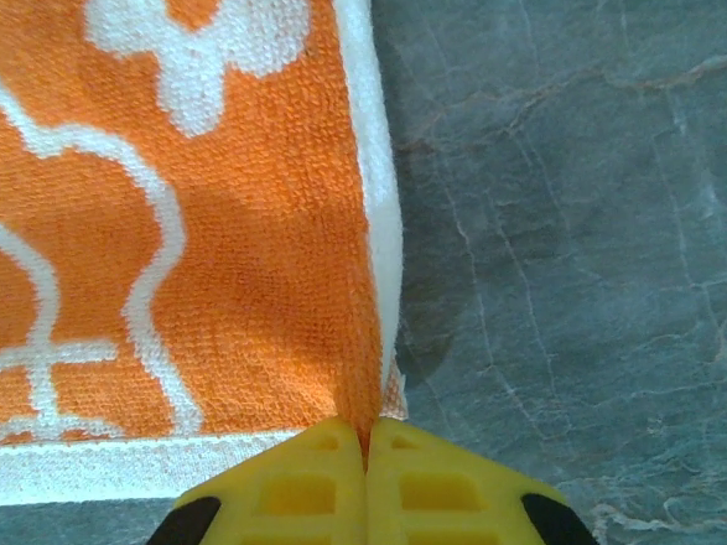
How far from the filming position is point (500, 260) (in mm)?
98

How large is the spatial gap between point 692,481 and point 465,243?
0.07 metres

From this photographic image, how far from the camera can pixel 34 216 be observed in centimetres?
11.2

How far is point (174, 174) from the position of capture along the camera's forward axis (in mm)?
103

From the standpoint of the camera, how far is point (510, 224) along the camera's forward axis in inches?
3.80

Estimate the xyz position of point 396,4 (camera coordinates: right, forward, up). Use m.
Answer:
(0.007, 0.093, 0.053)

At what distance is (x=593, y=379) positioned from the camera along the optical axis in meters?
0.10

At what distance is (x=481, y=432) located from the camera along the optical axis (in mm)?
107

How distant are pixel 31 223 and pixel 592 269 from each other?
12.4cm

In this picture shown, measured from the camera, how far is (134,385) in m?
0.11

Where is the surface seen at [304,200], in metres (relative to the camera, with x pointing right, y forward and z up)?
(-0.012, 0.099, 0.015)

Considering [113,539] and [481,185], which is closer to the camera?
[481,185]

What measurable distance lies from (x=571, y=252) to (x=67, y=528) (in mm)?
157

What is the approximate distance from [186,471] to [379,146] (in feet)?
0.28

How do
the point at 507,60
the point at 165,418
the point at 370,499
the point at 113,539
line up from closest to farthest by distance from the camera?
the point at 370,499 → the point at 507,60 → the point at 165,418 → the point at 113,539

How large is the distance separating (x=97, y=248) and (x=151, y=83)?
39 millimetres

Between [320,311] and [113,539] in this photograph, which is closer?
[320,311]

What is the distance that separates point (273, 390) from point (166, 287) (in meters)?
0.03

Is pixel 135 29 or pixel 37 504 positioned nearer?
pixel 135 29

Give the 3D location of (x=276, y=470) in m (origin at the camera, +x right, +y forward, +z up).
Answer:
(-0.013, 0.073, -0.029)

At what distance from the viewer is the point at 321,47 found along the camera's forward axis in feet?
0.30

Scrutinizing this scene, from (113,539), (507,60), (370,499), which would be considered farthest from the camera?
(113,539)

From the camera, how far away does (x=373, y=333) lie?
0.10 m
